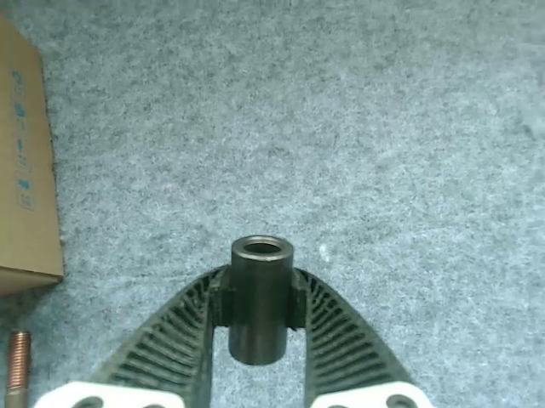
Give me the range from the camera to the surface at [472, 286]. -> Around 7.5 in
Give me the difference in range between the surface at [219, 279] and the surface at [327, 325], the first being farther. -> Around 0.8 in
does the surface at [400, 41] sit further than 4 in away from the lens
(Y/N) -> Y
